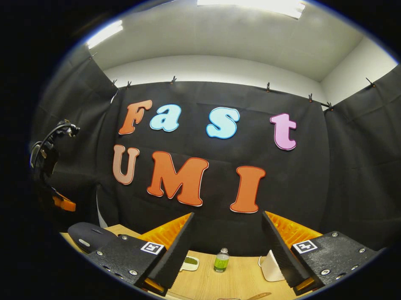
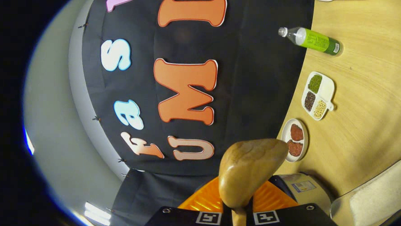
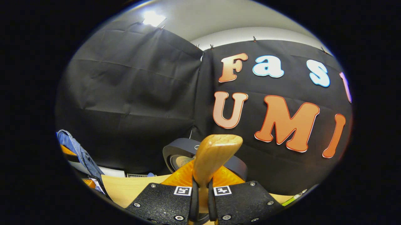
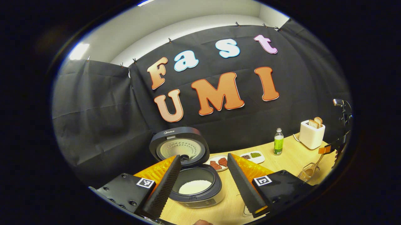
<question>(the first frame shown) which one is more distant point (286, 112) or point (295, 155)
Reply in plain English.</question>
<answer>Point (286, 112) is the farther one.</answer>
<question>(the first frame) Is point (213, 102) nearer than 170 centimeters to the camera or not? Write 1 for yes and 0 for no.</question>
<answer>1</answer>
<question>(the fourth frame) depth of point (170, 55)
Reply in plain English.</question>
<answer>80.1 centimeters from the camera.</answer>
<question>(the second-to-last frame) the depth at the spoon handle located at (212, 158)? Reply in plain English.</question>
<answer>It's roughly 7.4 centimeters from the lens.</answer>
